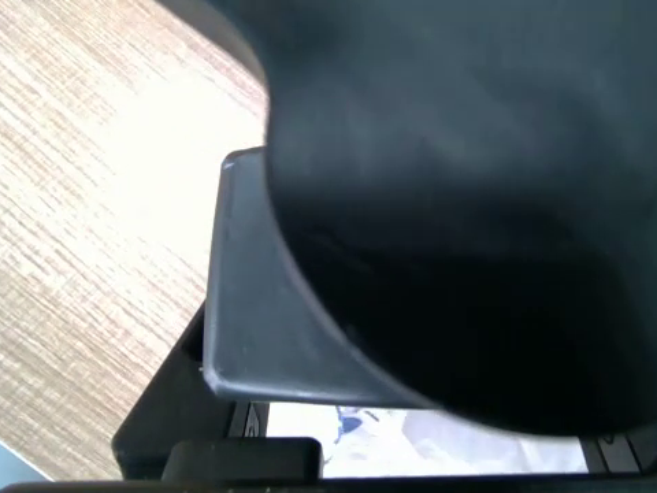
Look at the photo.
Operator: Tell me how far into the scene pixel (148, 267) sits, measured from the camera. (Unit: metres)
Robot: roughly 0.24 metres
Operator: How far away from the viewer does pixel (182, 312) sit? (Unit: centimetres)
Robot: roughly 24 centimetres
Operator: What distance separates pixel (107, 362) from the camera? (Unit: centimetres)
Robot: roughly 23 centimetres
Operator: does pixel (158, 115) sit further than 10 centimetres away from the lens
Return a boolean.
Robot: true
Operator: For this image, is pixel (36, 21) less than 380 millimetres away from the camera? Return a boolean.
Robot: true
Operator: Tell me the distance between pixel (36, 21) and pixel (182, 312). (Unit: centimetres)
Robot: roughly 17 centimetres
